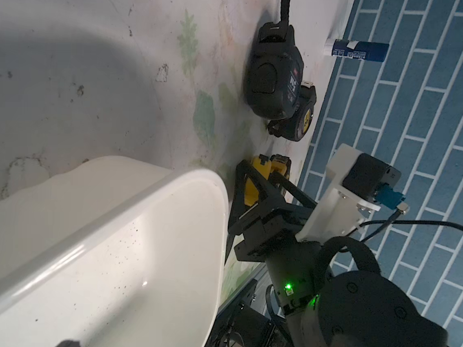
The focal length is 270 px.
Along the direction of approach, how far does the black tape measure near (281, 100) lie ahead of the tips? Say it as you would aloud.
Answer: Eight inches
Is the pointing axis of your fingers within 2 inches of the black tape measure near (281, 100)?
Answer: No
